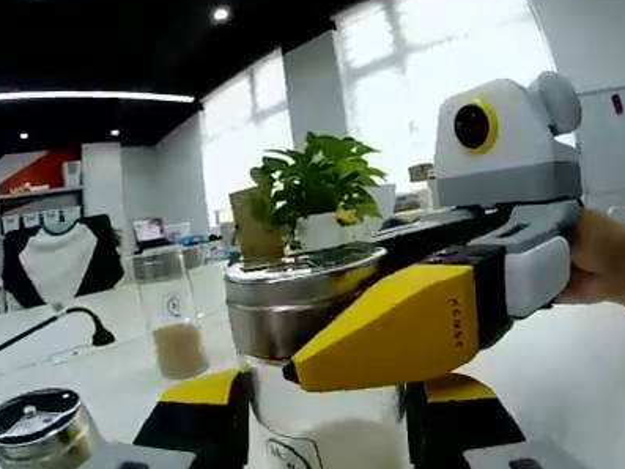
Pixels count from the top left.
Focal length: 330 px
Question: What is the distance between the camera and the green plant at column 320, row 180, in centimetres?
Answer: About 89.6cm.

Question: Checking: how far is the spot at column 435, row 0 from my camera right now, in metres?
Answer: About 1.999m.

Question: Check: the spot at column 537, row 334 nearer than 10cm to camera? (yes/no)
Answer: No.

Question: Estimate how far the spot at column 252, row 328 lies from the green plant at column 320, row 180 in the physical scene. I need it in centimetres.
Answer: About 82.4cm.

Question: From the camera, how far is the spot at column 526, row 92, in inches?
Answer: About 4.8in.

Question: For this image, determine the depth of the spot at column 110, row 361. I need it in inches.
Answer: About 13.0in.

